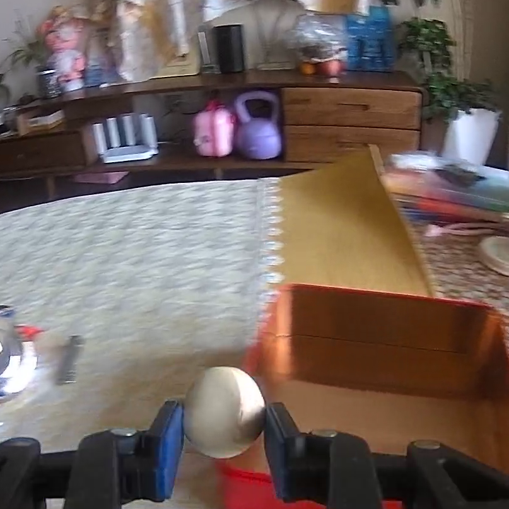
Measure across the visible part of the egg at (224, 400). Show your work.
True size ≈ 2.8 cm
Endpoints: (221, 457), (226, 367)
Size in pixels = sqrt((226 - 221)^2 + (457 - 367)^2) = 90 px
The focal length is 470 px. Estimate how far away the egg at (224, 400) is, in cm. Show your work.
Depth = focal length * true size / size in pixels = 470 * 2.8 / 90 = 14.6 cm
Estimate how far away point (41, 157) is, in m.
1.912
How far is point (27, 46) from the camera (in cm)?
185.6
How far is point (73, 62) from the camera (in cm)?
187.5
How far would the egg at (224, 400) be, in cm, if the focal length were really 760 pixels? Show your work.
Depth = focal length * true size / size in pixels = 760 * 2.8 / 90 = 23.6 cm
